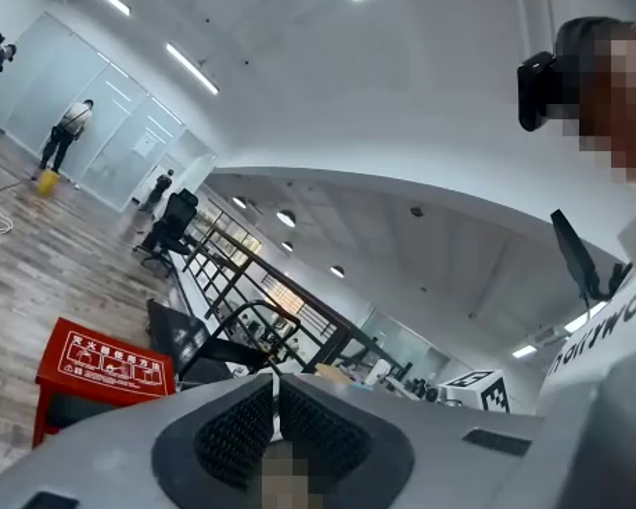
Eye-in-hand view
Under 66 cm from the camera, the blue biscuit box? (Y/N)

not in view

Is it the point at (286, 147) or the red box that's farther from the camera?

point at (286, 147)

Compare the depth of the point at (187, 298) and the point at (140, 160); which is closer to the camera?

point at (187, 298)

What distance is there between the point at (139, 103) and the point at (204, 376), in cm? Leave out the unit.

505

